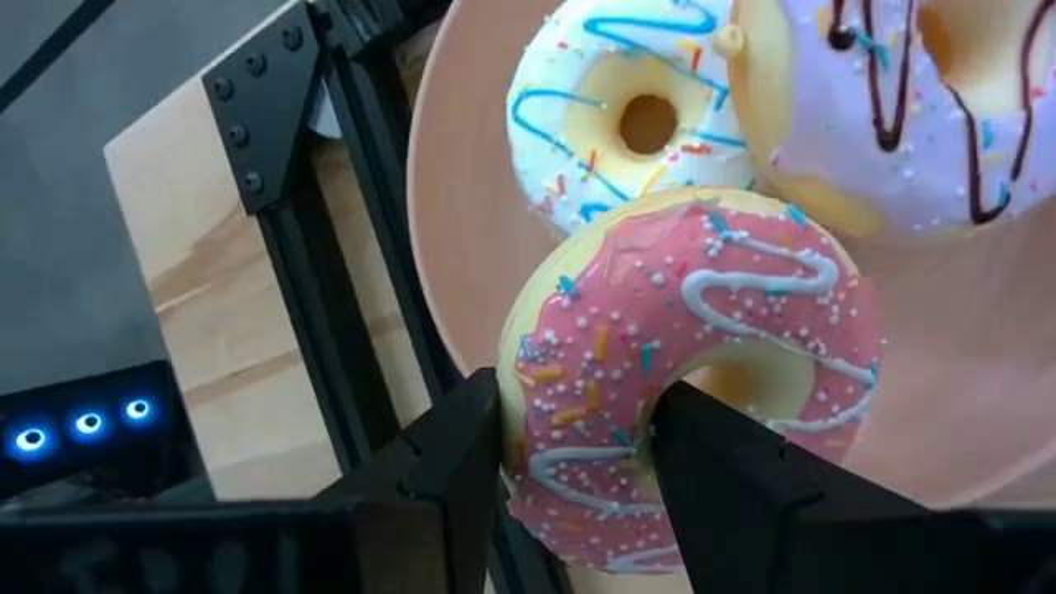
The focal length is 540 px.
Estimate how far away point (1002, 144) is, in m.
0.104
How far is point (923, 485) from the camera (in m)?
0.138
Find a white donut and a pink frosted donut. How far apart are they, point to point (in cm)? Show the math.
White donut: at (621, 73), depth ≈ 14.2 cm
Pink frosted donut: at (710, 282), depth ≈ 8.8 cm
Difference in the image plane ≈ 5.8 cm
Depth difference = 14.2 − 8.8 = 5.4 cm
Distance = √(difference in the image plane² + depth difference²) = √(5.8² + 5.4²) = 7.9 cm
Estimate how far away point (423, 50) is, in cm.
20.0
